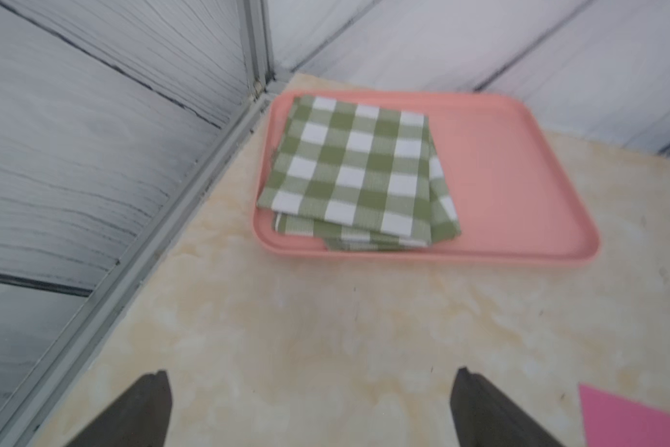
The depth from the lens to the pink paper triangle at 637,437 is 20.2cm.
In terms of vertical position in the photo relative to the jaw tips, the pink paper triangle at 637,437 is further down.
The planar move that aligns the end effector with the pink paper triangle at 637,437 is 21.2cm right and 13.1cm down.
